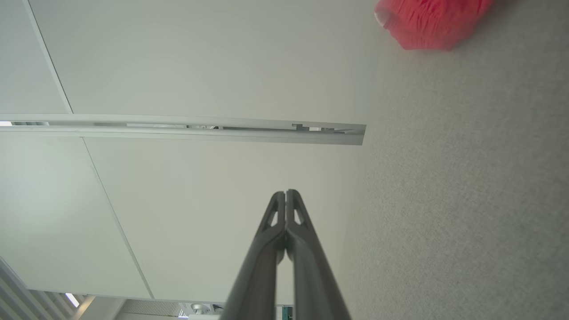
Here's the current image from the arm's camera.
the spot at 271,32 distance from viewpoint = 629mm.
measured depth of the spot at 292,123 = 738mm.
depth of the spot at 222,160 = 791mm.
